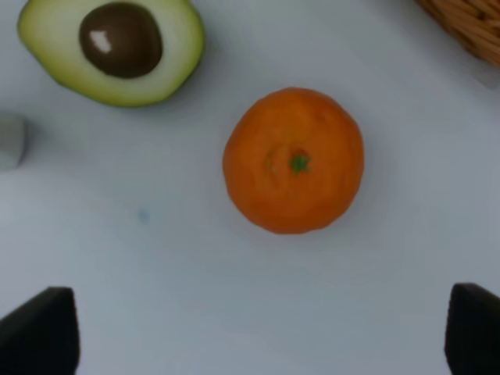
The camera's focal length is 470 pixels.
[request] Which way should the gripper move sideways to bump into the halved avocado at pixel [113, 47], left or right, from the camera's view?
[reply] Left
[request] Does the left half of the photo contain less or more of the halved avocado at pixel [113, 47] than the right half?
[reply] More
